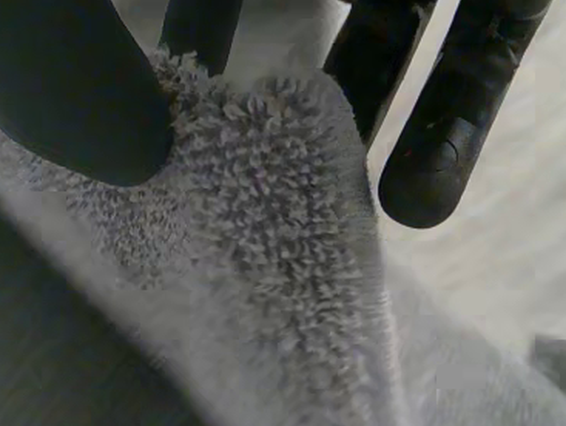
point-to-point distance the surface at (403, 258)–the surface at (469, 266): 6 cm
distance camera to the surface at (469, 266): 54 cm
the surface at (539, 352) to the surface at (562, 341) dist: 2 cm
